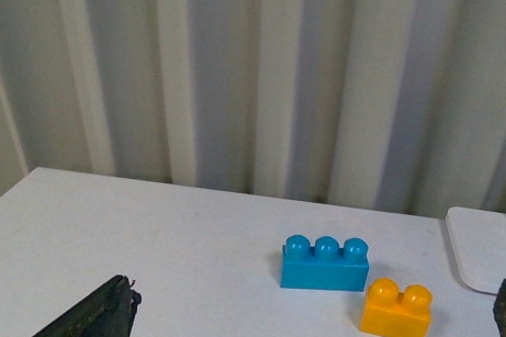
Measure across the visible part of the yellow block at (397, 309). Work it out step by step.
True span ≈ 6.3 cm
Opposite edges: (365, 303), (429, 316)
Span in pixels = √((429 − 365)² + (316 − 303)²) = 65 px
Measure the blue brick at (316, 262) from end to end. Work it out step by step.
True span ≈ 9.5 cm
Opposite edges: (283, 261), (368, 264)
Span in pixels = √((368 − 283)² + (264 − 261)²) = 85 px
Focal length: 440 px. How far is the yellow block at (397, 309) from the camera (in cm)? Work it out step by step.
Depth = focal length × true span ÷ span in pixels = 440 × 6.3 ÷ 65 = 42.6 cm
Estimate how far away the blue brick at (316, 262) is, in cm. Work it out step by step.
Depth = focal length × true span ÷ span in pixels = 440 × 9.5 ÷ 85 = 49.2 cm
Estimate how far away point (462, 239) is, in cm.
59.5
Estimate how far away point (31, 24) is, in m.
0.66
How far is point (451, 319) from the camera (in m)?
0.48
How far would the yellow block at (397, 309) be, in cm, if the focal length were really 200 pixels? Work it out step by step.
Depth = focal length × true span ÷ span in pixels = 200 × 6.3 ÷ 65 = 19.4 cm
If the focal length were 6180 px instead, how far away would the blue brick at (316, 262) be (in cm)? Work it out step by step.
Depth = focal length × true span ÷ span in pixels = 6180 × 9.5 ÷ 85 = 690.7 cm
